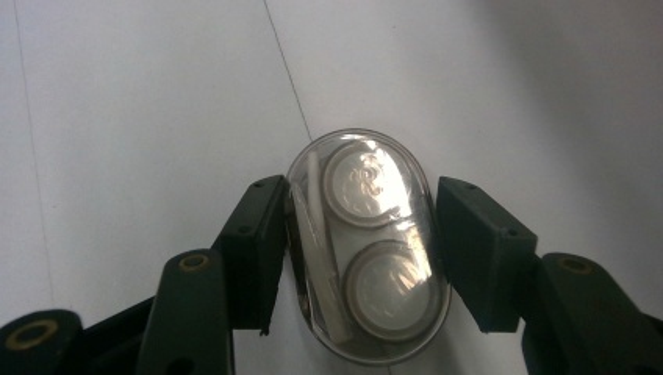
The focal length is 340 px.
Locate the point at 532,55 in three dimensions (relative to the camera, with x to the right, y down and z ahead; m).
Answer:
(0.075, -0.049, 0.126)

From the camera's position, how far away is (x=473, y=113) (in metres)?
0.121

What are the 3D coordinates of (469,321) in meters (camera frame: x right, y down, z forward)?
(0.043, 0.042, 0.104)

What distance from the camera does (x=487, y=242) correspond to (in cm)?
7.0

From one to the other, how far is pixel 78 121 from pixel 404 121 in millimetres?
117

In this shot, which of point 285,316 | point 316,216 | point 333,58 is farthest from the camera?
point 333,58

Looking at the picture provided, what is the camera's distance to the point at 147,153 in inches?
4.70

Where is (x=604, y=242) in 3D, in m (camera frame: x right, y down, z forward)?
(0.089, 0.018, 0.110)

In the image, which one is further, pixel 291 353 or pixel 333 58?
pixel 333 58

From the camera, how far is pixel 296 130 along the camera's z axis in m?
0.120

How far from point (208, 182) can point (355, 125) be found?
0.179 ft

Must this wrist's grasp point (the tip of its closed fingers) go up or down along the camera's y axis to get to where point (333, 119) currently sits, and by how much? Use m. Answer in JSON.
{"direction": "up", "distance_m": 0.030}

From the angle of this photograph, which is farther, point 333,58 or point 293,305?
point 333,58

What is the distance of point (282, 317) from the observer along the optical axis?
0.105 metres

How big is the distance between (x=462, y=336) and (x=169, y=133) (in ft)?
0.389

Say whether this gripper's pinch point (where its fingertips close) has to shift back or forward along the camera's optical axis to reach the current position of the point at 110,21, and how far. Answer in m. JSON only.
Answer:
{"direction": "forward", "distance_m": 0.019}

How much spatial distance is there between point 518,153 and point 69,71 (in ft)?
0.546

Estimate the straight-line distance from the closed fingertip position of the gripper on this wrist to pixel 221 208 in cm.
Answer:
4.6

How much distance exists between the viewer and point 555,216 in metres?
0.112

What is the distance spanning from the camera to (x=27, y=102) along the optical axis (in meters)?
0.124

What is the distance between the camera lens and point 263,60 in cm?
12.7

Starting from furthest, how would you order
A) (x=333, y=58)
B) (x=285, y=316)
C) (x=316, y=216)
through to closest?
1. (x=333, y=58)
2. (x=285, y=316)
3. (x=316, y=216)

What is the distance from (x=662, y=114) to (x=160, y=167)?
0.177 metres

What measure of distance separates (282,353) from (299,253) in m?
0.039

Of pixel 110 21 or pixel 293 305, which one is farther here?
pixel 110 21

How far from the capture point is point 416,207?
0.084m

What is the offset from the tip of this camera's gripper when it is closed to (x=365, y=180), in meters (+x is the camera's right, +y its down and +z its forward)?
(0.000, -0.008, -0.027)
